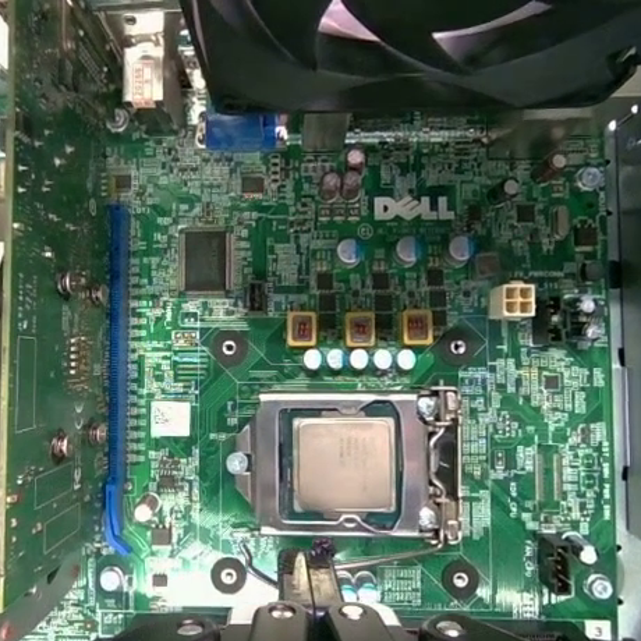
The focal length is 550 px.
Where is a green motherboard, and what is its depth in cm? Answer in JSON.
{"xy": [265, 275], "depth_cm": 18.6}
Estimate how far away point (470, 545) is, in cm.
17.9
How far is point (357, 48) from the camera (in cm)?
12.7
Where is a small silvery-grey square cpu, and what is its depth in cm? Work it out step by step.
Location: (343, 453)
Edges: (293, 465), (395, 465)
Span in pixels = 395 − 293 = 102 px
Real span ≈ 3.2 cm
Depth = focal length × real span / span in pixels = 550 × 3.2 / 102 = 17.3 cm
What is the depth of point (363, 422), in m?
0.176
